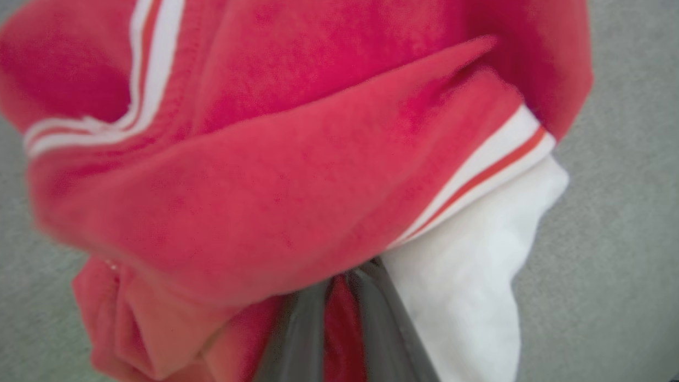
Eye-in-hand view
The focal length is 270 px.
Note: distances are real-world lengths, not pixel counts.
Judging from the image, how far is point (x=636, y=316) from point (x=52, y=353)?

approx 250 millimeters

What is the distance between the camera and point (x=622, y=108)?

It's about 116 millimeters away.

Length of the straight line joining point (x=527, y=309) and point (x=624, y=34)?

About 137 millimeters apart.

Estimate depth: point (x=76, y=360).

86 millimeters.

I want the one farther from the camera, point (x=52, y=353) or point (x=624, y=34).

Point (x=624, y=34).

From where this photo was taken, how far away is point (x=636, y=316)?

126 millimeters, roughly.

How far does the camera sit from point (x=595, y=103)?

Maybe 113 millimeters.

